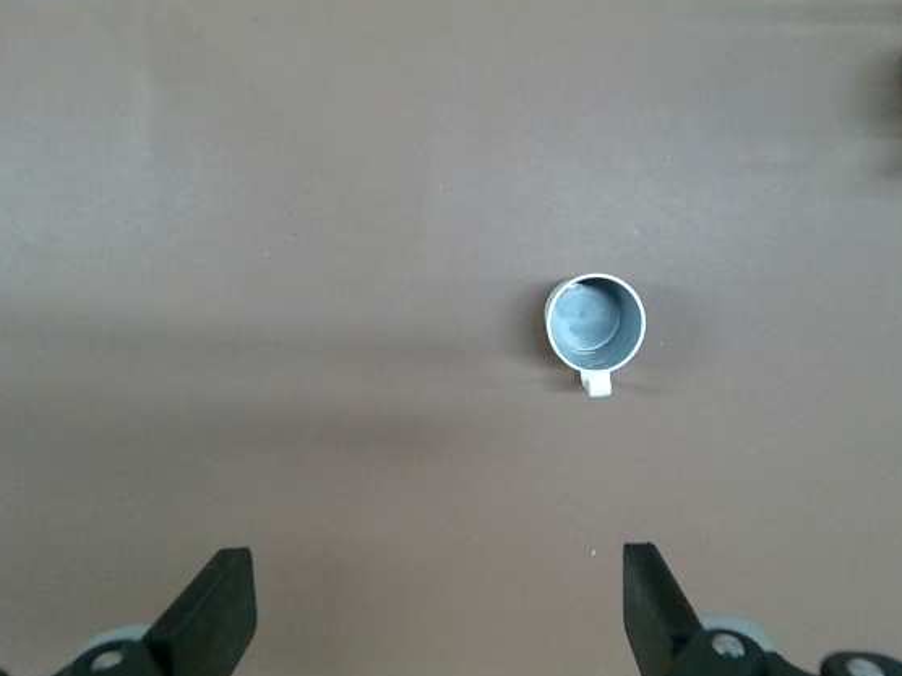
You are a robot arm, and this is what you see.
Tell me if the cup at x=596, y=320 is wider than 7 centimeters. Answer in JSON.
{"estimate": true}
